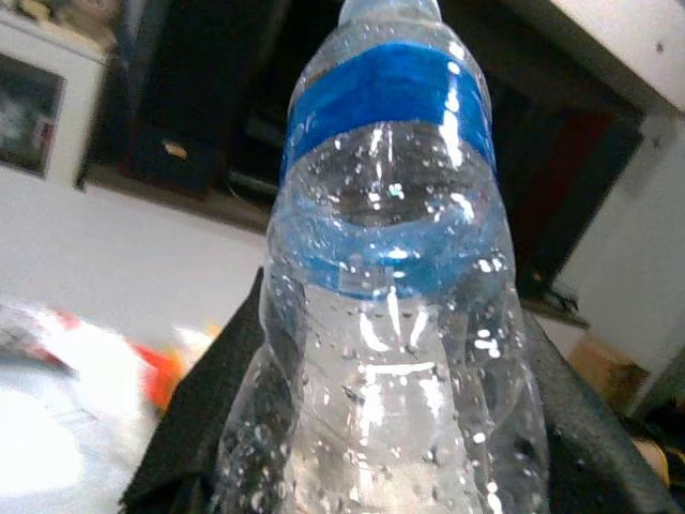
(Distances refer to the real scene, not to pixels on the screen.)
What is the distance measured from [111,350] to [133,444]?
0.07 meters

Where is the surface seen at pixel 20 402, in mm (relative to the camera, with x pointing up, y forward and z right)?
(-90, 254, -191)

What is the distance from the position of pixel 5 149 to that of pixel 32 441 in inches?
44.05

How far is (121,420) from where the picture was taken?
0.26 metres

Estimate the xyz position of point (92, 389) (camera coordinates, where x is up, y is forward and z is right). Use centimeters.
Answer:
(-9.1, 28.2, -16.5)

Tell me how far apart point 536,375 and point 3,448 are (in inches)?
10.86

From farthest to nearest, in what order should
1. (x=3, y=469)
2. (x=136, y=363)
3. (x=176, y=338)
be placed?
(x=176, y=338) → (x=136, y=363) → (x=3, y=469)

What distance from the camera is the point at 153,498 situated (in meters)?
0.06

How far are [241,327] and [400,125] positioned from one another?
4.5 centimetres

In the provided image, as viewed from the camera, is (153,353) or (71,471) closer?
(71,471)

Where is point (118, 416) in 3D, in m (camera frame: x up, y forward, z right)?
(-0.100, 0.260, -0.137)

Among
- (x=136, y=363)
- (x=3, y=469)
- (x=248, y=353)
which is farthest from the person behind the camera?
(x=136, y=363)

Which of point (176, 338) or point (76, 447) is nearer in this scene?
point (76, 447)

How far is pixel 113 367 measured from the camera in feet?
0.90

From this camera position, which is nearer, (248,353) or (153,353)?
(248,353)

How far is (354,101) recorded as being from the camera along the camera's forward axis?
0.264 ft

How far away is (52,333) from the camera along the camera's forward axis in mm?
311

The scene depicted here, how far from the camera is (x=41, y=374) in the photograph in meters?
0.28

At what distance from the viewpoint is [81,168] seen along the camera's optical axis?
109.1cm

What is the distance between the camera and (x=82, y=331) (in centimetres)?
28.3

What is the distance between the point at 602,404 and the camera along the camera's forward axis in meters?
0.07

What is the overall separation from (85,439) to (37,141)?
1110 mm

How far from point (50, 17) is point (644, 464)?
5.017 ft
